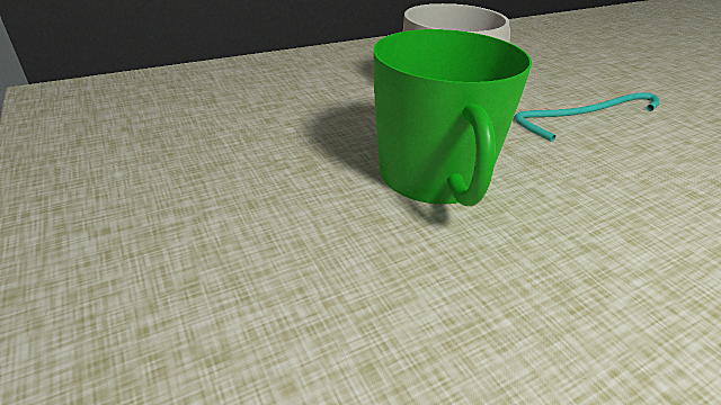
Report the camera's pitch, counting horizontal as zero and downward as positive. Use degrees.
about 37°
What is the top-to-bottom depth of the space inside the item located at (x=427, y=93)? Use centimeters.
about 8.5 centimeters
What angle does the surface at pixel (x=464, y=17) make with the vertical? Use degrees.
about 0°
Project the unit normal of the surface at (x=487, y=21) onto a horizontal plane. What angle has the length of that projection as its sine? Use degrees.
about 90°
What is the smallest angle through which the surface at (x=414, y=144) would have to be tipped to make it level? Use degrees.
about 84°
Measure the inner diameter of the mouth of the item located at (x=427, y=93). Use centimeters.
about 9.5 centimeters
